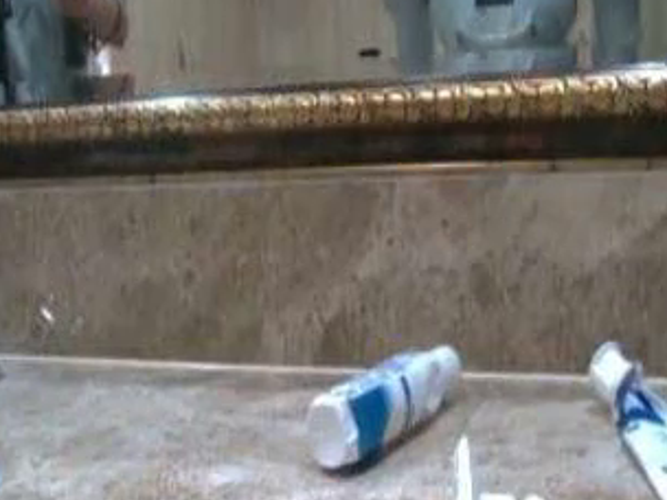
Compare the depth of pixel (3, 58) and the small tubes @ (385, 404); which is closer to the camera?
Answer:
small tubes @ (385, 404)
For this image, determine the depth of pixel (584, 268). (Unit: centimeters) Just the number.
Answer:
53.9
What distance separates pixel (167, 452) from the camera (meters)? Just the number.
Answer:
0.481
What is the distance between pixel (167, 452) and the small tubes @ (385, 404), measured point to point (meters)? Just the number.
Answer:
0.149
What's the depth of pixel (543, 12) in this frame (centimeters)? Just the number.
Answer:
131.6
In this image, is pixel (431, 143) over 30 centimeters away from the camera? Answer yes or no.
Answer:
Yes.
